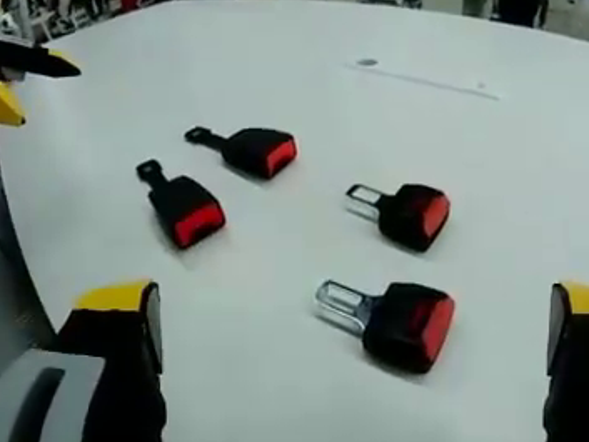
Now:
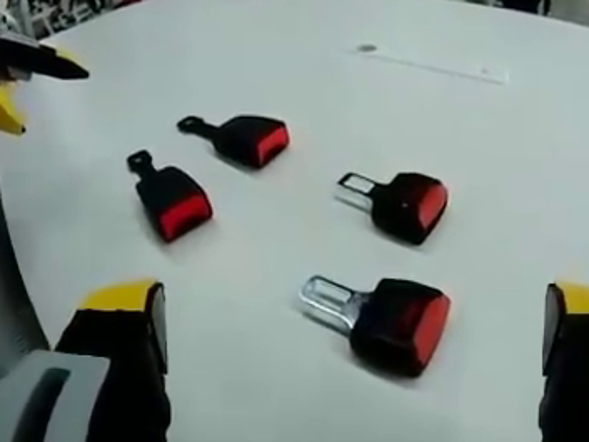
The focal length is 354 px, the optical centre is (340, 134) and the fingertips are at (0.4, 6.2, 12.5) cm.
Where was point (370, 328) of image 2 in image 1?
[383, 329]
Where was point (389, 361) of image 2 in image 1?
[400, 359]
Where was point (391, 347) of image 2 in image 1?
[403, 344]
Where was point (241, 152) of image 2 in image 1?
[250, 163]
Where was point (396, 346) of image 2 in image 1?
[407, 343]
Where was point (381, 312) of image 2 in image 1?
[391, 314]
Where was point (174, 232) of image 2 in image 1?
[188, 240]
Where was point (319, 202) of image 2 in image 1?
[327, 212]
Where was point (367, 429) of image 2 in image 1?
[379, 424]
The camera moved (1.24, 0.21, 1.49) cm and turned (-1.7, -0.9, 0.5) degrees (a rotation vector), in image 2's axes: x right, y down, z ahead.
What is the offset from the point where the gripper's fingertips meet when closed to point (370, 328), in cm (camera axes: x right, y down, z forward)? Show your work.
In image 1: (383, 329)
Lens distortion: too large to triangulate
Depth by eye ≈ 17.6 cm
Right of the camera ≈ 1.7 cm
Down from the camera ≈ 10.9 cm
From the fingertips = (right, down, depth) − fingertips = (1.7, 10.9, 17.6) − (0.4, 6.2, 12.5) = (1.3, 4.7, 5.1) cm
Would closing now pinch that exact spot? no
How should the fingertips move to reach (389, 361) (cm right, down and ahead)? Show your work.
In image 1: (400, 359)
Lens distortion: too large to triangulate
Depth by eye ≈ 17.3 cm
Right of the camera ≈ 2.8 cm
Down from the camera ≈ 13.2 cm
From the fingertips = (right, down, depth) − fingertips = (2.8, 13.2, 17.3) − (0.4, 6.2, 12.5) = (2.4, 7.0, 4.8) cm
Would closing now pinch that exact spot? no
